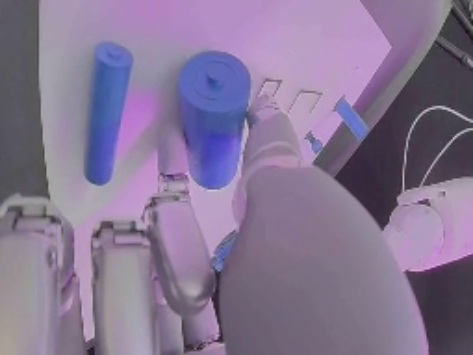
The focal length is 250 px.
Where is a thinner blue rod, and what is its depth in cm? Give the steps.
Pixel: (104, 114)
Edge pixels: (97, 185), (115, 45)
Apparent size = √((115 - 97)² + (185 - 45)²) = 141 px
Physical size ≈ 5.0 cm
Distance from the camera = focal length × physical size / apparent size = 250 × 5.0 / 141 = 8.9 cm
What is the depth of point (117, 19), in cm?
7.7
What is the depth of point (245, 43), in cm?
12.7
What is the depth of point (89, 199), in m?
0.130
